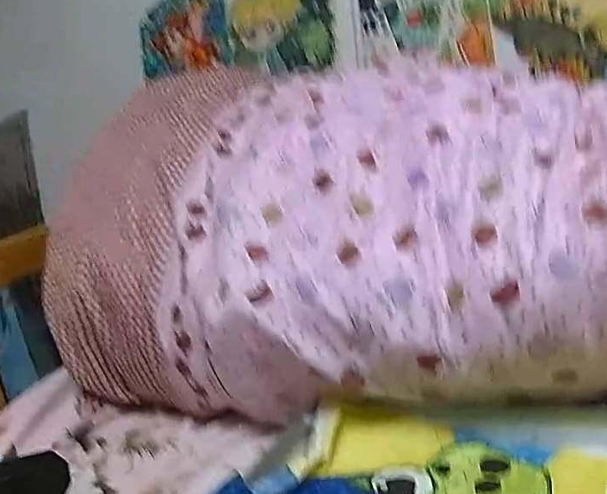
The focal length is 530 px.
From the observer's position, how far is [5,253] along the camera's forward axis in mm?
645

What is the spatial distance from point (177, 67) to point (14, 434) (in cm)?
94.6

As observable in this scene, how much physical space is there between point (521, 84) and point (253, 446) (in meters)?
0.43

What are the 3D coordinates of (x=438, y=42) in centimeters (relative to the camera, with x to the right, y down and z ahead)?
(25.4, -43.0, 101.1)

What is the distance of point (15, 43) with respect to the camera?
4.601 ft

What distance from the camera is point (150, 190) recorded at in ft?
1.78

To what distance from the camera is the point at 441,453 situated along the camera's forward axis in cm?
38.2

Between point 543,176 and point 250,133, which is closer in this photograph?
point 543,176

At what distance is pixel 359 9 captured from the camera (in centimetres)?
105.0

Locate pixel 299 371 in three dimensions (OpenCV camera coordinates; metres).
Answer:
(-0.004, 0.098, 0.414)

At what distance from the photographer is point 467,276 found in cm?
34.6

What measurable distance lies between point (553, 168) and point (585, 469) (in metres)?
0.23

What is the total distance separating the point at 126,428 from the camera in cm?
54.1

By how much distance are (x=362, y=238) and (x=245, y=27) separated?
0.91 m

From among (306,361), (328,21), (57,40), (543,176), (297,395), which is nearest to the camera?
(543,176)

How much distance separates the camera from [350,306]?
1.247 ft

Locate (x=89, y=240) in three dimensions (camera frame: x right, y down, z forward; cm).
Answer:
(-23.7, -1.7, 55.7)

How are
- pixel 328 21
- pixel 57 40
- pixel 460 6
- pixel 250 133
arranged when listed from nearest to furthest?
pixel 250 133 → pixel 460 6 → pixel 328 21 → pixel 57 40

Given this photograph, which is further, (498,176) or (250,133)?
(250,133)

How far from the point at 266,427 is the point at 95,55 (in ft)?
3.95

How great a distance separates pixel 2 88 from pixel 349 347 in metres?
1.59

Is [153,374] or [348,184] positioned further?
[153,374]

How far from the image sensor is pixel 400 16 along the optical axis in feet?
3.36
